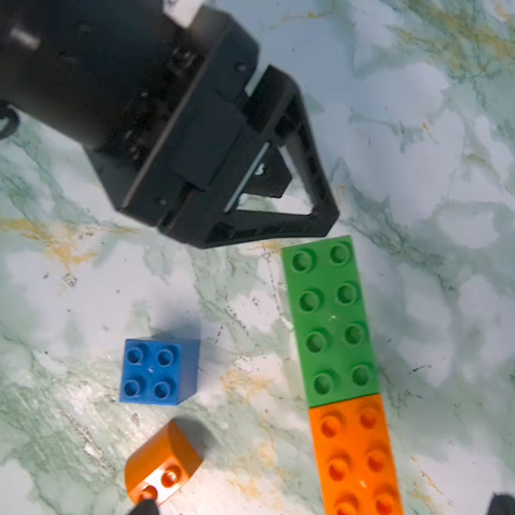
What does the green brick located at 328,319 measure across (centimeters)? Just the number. 3.2
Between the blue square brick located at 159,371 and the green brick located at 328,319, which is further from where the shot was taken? blue square brick
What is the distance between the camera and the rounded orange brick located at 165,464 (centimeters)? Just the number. 24.0
